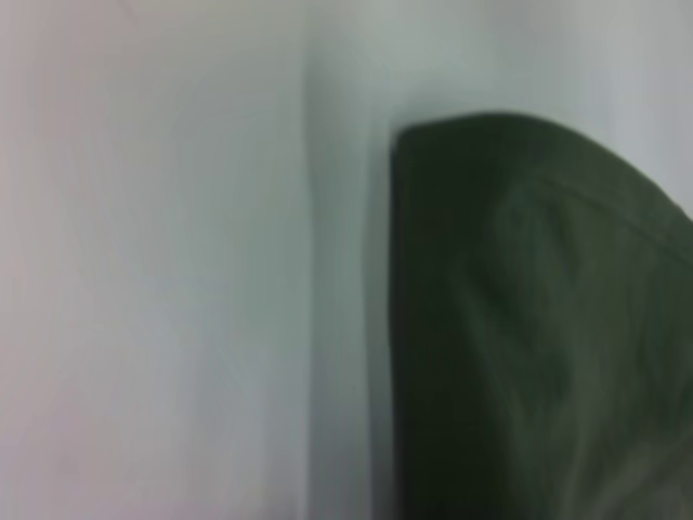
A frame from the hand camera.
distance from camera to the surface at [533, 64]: 13 inches
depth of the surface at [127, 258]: 6 inches
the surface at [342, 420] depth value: 8 inches
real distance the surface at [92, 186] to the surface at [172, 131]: 1 inch
